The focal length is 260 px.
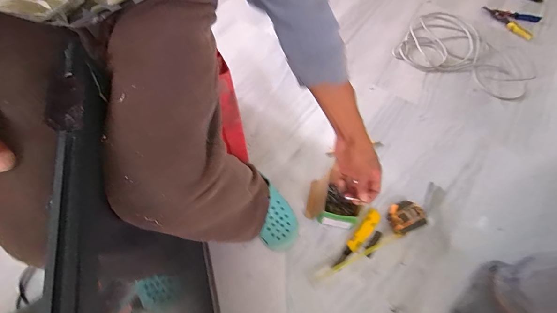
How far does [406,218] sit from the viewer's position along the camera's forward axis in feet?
2.235

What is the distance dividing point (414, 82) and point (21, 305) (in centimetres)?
132.5

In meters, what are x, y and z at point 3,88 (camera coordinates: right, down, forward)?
(-0.277, -0.069, 0.265)

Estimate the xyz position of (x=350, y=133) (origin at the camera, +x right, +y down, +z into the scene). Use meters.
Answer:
(0.124, -0.040, 0.455)

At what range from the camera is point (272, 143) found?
825 millimetres

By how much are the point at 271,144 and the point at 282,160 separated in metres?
0.067

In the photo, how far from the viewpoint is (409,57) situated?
3.447 feet

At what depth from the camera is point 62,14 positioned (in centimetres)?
25.7

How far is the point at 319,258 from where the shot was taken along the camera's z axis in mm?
672

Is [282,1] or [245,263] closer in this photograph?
[282,1]

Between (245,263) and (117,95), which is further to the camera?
(245,263)

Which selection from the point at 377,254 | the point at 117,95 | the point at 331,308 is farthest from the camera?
the point at 377,254

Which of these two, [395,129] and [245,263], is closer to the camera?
[245,263]

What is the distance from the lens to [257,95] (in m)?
1.077

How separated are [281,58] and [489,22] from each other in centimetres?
103.1

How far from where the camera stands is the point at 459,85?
1.013 metres

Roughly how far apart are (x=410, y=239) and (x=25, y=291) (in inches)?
36.90

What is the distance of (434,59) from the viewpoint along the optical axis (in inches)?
41.21

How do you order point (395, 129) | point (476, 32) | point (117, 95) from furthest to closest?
point (476, 32) > point (395, 129) > point (117, 95)

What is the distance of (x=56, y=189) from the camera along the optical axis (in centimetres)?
21.4

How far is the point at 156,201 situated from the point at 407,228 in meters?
0.642

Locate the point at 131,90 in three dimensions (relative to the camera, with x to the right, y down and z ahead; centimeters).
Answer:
(-16.1, -7.2, 28.7)

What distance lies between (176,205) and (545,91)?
1429 mm
